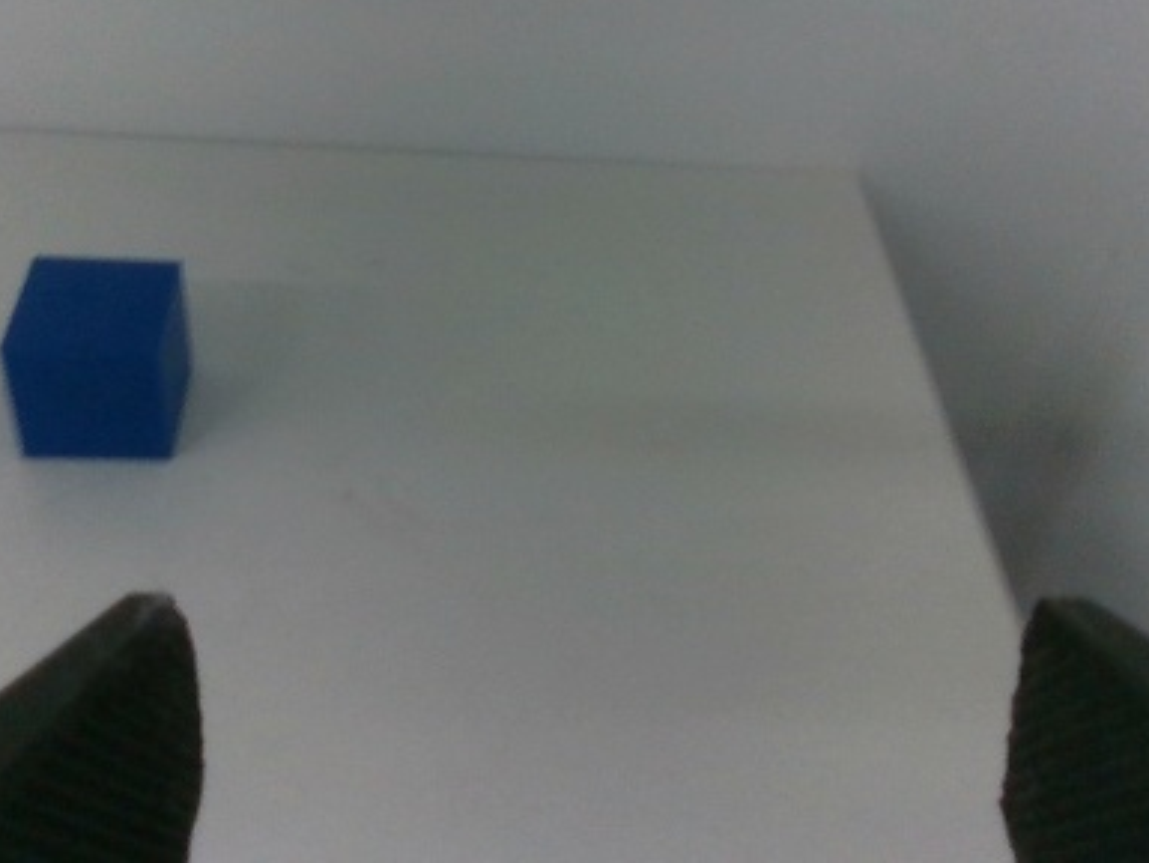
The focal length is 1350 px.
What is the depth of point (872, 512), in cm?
50.0
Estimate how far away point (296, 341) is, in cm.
54.0
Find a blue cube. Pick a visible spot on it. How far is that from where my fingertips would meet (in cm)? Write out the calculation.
Where the fingertips would meet: at (616, 682), depth ≈ 11.9 cm
Blue cube: at (96, 356), depth ≈ 45.0 cm
Forward = object depth − fingertip depth = 45.0 − 11.9 = 33.1 cm
Right of the fingertips ≈ -15.4 cm
Down from the fingertips ≈ -2.0 cm
Straight-line distance = √(forward² + right² + down²) = √(33.1² + (-15.4)² + (-2.0)²) = 36.6 cm
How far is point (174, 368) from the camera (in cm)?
48.6
